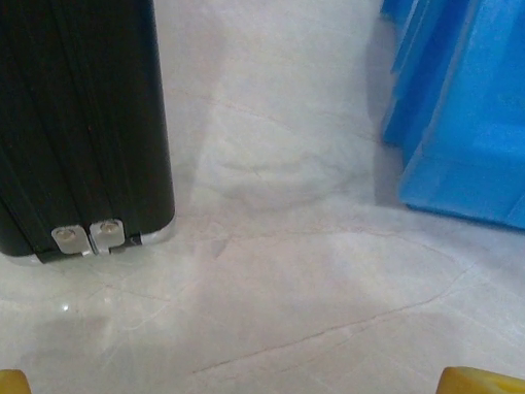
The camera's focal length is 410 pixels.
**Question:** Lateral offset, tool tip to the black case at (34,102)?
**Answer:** 1.8 in left

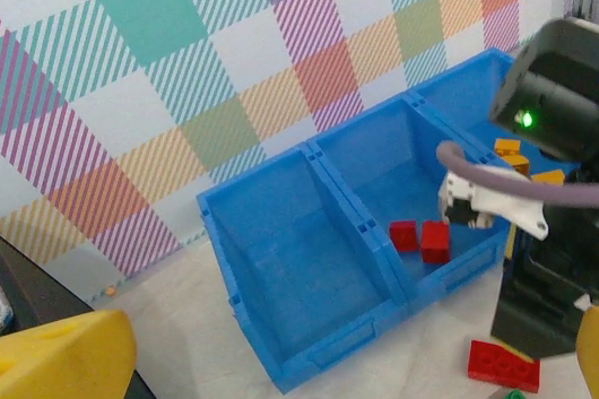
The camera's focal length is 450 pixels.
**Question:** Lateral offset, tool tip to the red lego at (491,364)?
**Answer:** 5.3 in right

